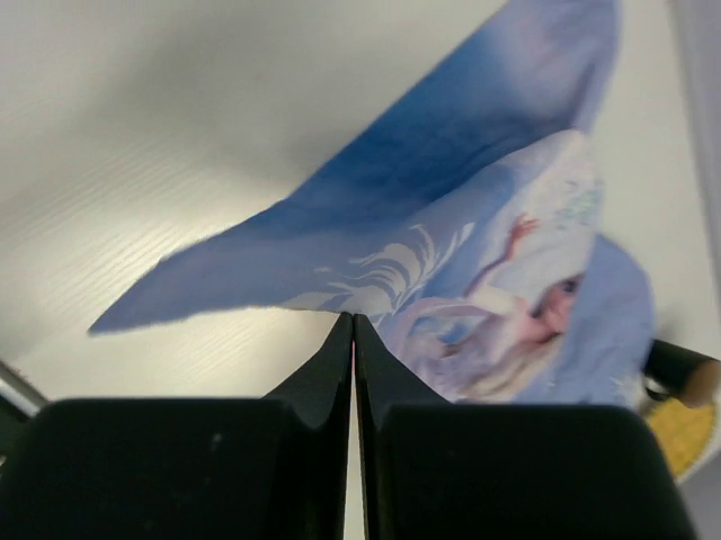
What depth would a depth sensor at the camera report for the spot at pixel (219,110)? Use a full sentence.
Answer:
The spot at pixel (219,110) lies at roughly 33.2 cm from the camera.
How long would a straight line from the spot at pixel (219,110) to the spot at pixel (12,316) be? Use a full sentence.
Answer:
The segment joining the spot at pixel (219,110) and the spot at pixel (12,316) has a length of 22.0 cm.
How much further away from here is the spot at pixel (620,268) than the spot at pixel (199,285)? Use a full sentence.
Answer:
Relative to the camera, the spot at pixel (620,268) is deeper than the spot at pixel (199,285) by 14.0 cm.
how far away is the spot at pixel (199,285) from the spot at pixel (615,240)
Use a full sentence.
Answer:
The spot at pixel (615,240) and the spot at pixel (199,285) are 44.6 cm apart.
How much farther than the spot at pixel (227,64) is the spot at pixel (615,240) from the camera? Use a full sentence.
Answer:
The depth of the spot at pixel (615,240) exceeds that of the spot at pixel (227,64) by 17.4 cm.
